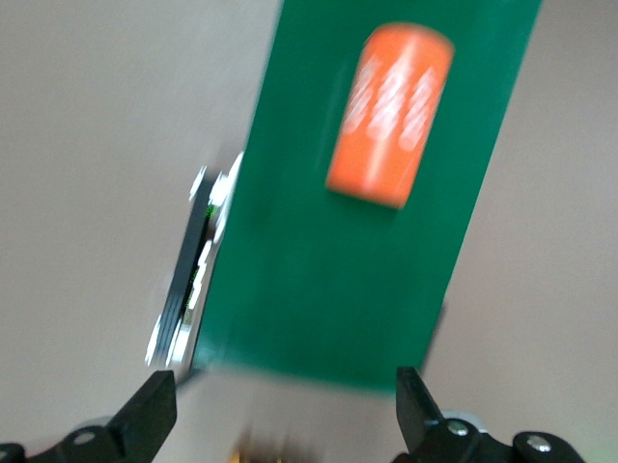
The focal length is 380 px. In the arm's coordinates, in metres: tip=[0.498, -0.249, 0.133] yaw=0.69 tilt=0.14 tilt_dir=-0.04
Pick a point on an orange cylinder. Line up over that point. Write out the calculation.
Orange cylinder: at (407, 58)
Where the gripper would land: (283, 312)
Gap right in the picture ≈ 0.070 m
Gap up in the picture ≈ 0.147 m
Picture right, in the arm's axes = (cos(yaw), sin(yaw)) = (cos(0.69), sin(0.69)) = (0.771, 0.637)
Picture up, in the arm's axes = (-sin(yaw), cos(yaw)) = (-0.637, 0.771)
Move = gap right × picture right + gap up × picture up = 0.070 × (0.771, 0.637) + 0.147 × (-0.637, 0.771) = (-0.040, 0.158) m
Target = tip + move = (0.498, -0.249) + (-0.040, 0.158) = (0.458, -0.091) m
Distance to move = √((-0.040)² + 0.158²) = 0.163 m
Lined up before the move (within 0.02 m)? 0.163 ≥ 0.02, so no
